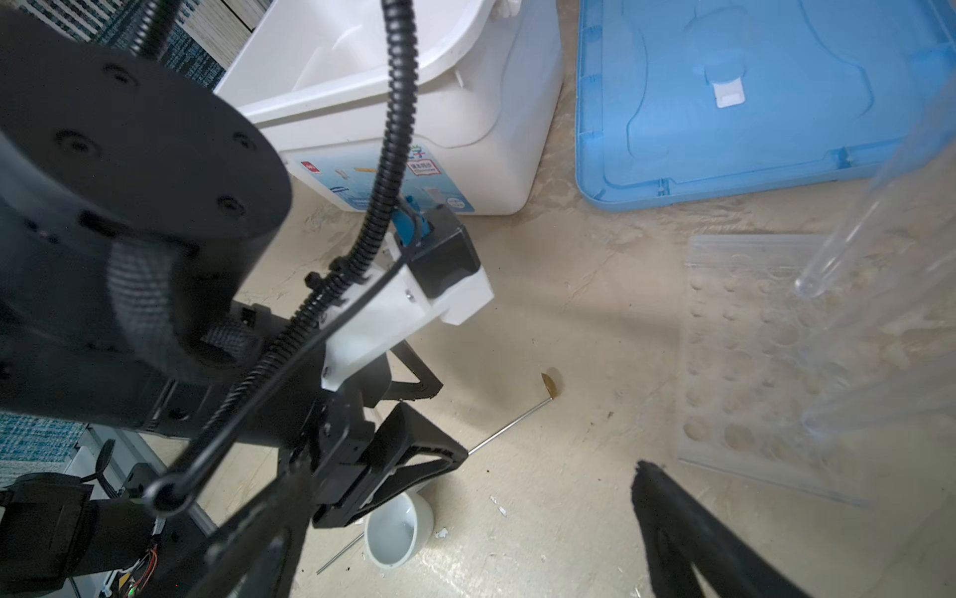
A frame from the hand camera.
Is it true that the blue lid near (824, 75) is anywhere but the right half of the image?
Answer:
no
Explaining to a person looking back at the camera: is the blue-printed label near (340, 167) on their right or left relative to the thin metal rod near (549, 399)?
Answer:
right
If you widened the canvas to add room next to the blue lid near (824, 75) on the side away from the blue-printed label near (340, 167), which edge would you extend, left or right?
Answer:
right
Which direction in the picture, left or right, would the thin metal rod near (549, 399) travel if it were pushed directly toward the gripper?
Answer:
left
